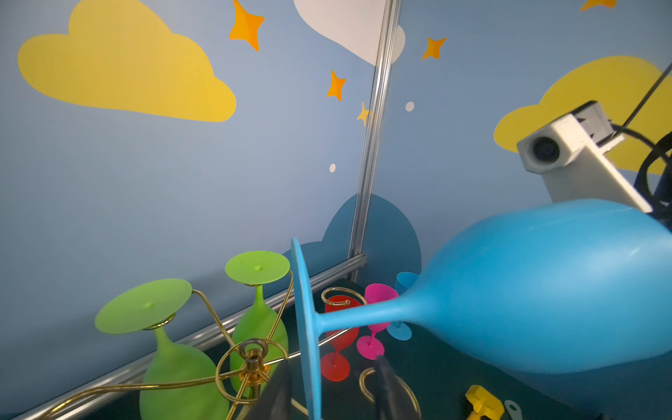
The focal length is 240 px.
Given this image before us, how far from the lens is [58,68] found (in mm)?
279

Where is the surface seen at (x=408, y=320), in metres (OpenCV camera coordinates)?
(0.035, 0.036, 0.105)

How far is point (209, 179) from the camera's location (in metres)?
0.445

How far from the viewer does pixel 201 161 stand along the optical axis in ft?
1.394

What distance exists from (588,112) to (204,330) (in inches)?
25.35

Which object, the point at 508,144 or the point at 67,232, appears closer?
the point at 67,232

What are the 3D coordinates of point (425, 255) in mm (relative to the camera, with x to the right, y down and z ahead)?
(299, 66, 749)

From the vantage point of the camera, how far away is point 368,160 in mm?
786

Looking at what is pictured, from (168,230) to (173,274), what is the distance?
0.086 metres

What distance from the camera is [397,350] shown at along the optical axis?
2.082 feet

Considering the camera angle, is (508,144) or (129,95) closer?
(129,95)

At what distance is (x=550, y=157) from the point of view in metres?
0.188

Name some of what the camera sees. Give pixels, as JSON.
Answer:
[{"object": "red glass", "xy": [346, 339]}, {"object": "magenta glass", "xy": [375, 327]}]

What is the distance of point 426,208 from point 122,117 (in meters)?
0.701

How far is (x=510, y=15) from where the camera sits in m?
0.509

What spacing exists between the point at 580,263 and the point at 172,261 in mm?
532

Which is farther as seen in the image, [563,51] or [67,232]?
[563,51]

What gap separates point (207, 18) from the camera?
366 mm
